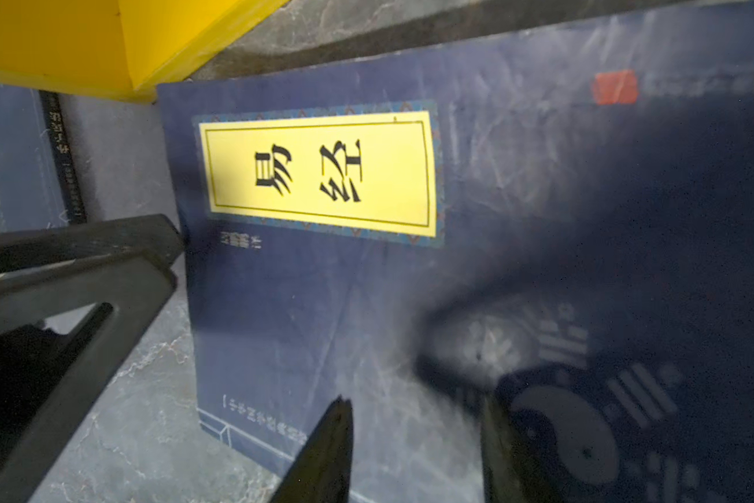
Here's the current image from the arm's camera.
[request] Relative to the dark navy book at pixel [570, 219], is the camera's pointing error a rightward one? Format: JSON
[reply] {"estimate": "no"}
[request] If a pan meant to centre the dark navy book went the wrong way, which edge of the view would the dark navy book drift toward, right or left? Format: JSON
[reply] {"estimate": "right"}
